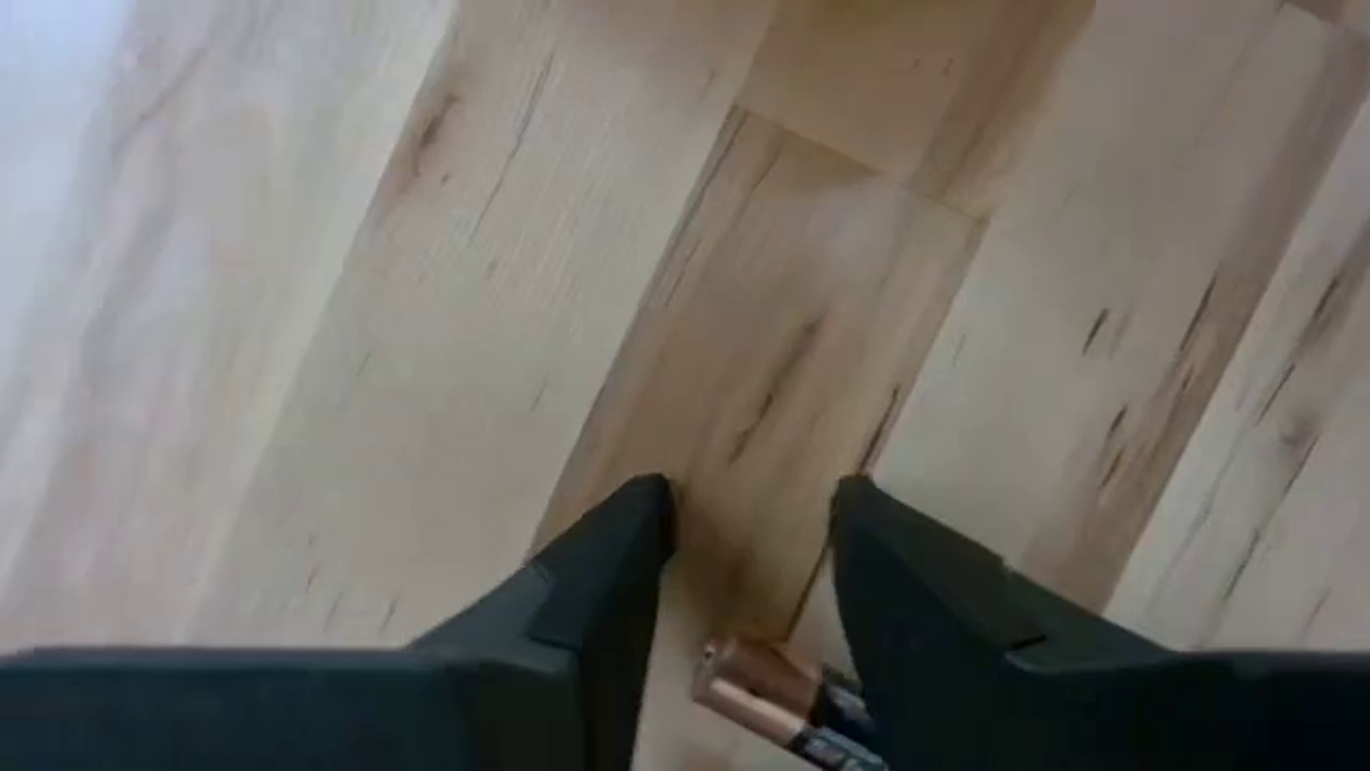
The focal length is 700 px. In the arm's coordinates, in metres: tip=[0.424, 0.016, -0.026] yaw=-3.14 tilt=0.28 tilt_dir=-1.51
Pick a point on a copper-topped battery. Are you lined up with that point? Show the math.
Copper-topped battery: at (748, 690)
Going straight down, the gripper lands at: (753, 511)
Error right in the image ≈ -0.002 m
Error up in the image ≈ -0.020 m
Image right, in the arm's axes = (cos(yaw), sin(yaw)) = (cos(-3.14), sin(-3.14)) = (-1.000, -0.002)
Image up, in the arm's axes = (-sin(yaw), cos(yaw)) = (0.002, -1.000)
Move = error right × image right + error up × image up = -0.002 × (-1.000, -0.002) + (-0.020) × (0.002, -1.000) = (0.002, 0.020) m
Goal = tip + move = (0.424, 0.016) + (0.002, 0.020) = (0.426, 0.036) m
Distance to move = √(0.002² + 0.020²) = 0.02010 m
Lined up (within 0.02 m)? 0.02010 ≥ 0.02, so no
